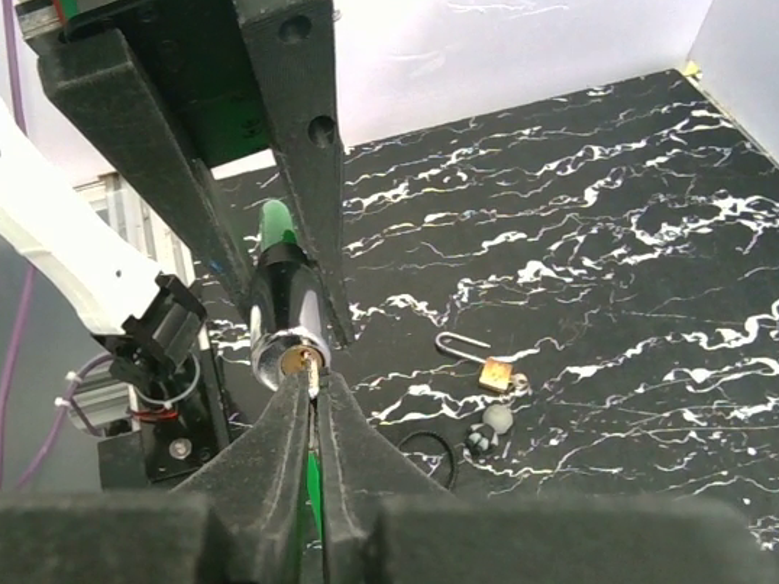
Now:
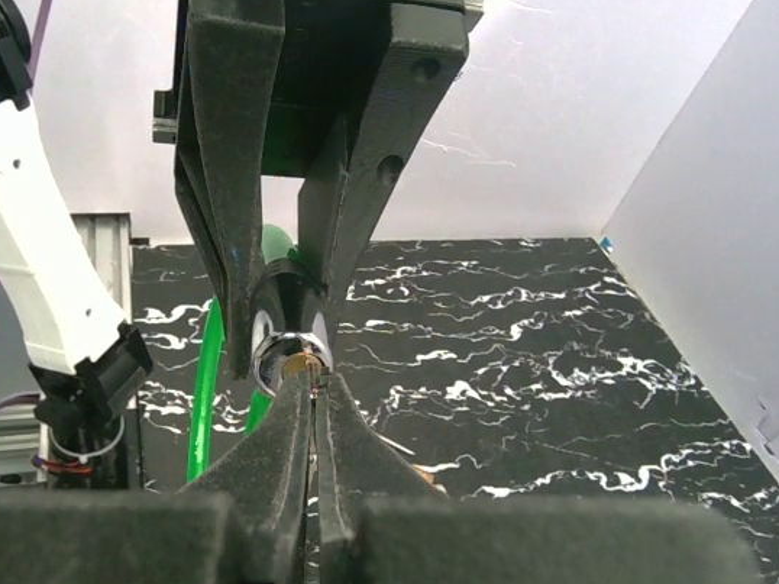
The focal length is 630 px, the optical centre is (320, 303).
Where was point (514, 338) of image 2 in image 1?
[590, 203]
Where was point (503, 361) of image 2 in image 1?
[578, 231]
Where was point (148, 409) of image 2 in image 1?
[220, 347]
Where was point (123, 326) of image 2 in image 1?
[161, 278]
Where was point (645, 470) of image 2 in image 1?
[752, 321]
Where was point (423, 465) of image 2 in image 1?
[500, 356]
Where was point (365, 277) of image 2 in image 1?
[418, 170]
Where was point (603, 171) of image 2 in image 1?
out of view
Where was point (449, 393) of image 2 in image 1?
[522, 276]
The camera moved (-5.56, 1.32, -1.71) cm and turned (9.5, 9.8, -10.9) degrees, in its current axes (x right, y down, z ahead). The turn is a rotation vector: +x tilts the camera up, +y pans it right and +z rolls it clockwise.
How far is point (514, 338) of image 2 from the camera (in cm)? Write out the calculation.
Same point in image 1: (590, 203)
Lens distortion: small
Corrected for the turn = (590, 203) rotated by (-9.5, -9.8, 10.9) degrees = (473, 350)
Disparity in x = 473 − 514 = -41 px
Pixels from centre = 473 − 320 = 153 px
Depth = (focal length × move right − pixels from centre × move ahead) / disparity = (630 × (-5.56) − 153 × (-1.71)) / (-41) = (-3502.8 − (-261.63)) / (-41) = -3241.17 / (-41) = 79.1 cm
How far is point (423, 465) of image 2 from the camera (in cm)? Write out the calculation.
Same point in image 1: (500, 356)
Lens distortion: small
Corrected for the turn = (500, 356) rotated by (-9.5, -9.8, 10.9) degrees = (369, 483)
Disparity in x = 369 − 423 = -54 px
Pixels from centre = 369 − 320 = 49 px
Depth = (focal length × move right − pixels from centre × move ahead) / disparity = (630 × (-5.56) − 49 × (-1.71)) / (-54) = (-3502.8 − (-83.79)) / (-54) = -3419.01 / (-54) = 63.3 cm
